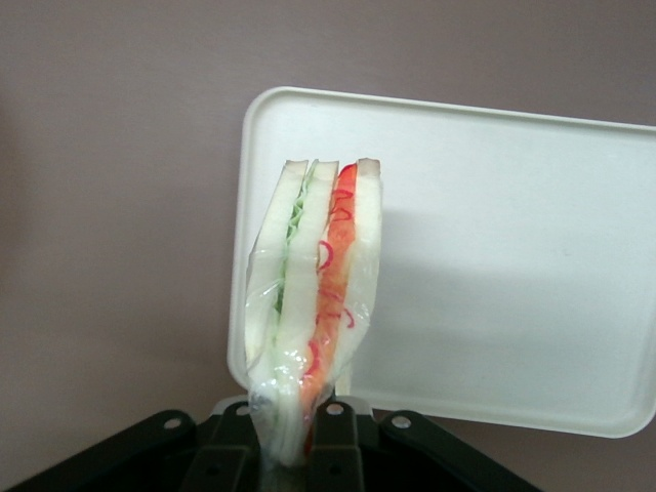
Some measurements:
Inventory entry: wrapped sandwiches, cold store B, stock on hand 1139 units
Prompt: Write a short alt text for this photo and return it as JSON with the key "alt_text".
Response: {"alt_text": "A plastic-wrapped sandwich held by a black gripper above a white rectangular tray"}

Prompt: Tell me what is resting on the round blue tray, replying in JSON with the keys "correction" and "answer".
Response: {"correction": "The tray is white and rectangular with rounded corners, not round and blue.", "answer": "Nothing clearly rests on it; a wrapped sandwich is held by the gripper over its left side."}

Prompt: How far away from the viewer does the sandwich located at x=313, y=317 sit, in metres? Roughly is fine. Reply in plain English.
Response: The sandwich located at x=313, y=317 lies at roughly 0.14 m from the camera.

Prompt: Depth to the point at x=559, y=238, please. [metres] Roughly is fine. Reply in plain English.
Response: Looking through the camera, the point at x=559, y=238 is about 0.33 m away.

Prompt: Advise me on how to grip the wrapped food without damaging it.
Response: Gently, without squashing the bread

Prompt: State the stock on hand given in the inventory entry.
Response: The stock on hand is 1139 units.

Prompt: So how far away from us is the point at x=615, y=239 in this picture, in metres? Roughly is fine. Reply in plain English.
Response: The distance between the camera and the point at x=615, y=239 comes out to 0.33 m.

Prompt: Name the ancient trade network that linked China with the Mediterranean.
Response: The Silk Road

